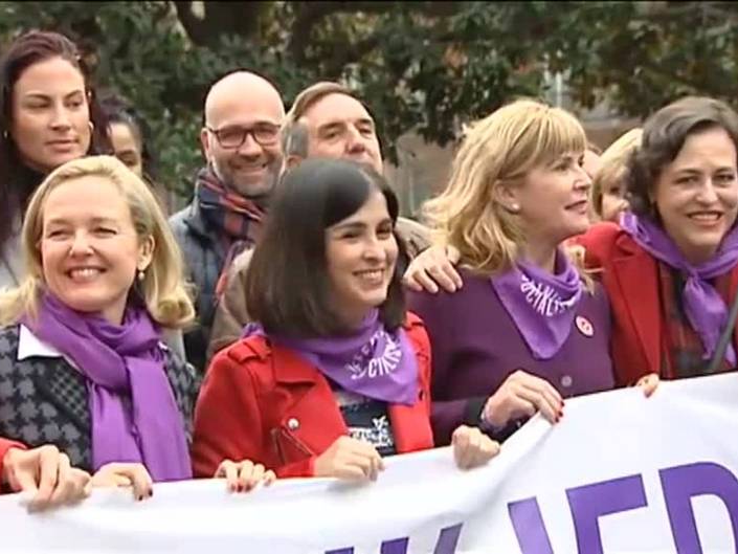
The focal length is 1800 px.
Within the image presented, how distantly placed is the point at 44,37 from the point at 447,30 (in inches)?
273

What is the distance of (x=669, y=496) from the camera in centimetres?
400

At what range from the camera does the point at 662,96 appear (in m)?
11.6

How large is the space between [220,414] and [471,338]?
2.15 feet

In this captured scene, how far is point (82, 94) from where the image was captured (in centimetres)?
446

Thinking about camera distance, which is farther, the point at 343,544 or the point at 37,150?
the point at 37,150

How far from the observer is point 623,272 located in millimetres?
4218

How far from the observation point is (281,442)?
3.66 meters

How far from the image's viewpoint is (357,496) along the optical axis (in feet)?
11.8

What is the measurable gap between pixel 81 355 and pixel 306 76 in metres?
7.55

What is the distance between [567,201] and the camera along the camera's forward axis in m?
4.09

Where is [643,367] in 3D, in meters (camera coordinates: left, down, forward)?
(-0.64, 0.21, 4.17)

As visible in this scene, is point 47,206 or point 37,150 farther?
point 37,150

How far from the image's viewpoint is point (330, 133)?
15.9 ft

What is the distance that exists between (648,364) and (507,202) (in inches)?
19.8

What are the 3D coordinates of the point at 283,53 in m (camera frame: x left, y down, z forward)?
(0.54, -1.40, 11.31)

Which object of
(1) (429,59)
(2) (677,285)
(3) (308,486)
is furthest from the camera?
(1) (429,59)

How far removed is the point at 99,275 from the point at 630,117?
874 cm

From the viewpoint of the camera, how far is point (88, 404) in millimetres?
3481

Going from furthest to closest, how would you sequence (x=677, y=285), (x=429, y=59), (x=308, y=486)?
1. (x=429, y=59)
2. (x=677, y=285)
3. (x=308, y=486)

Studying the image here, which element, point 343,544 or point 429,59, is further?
point 429,59

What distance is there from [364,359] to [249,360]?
0.24 meters

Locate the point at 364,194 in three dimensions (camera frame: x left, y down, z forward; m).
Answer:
(0.01, -0.17, 3.76)
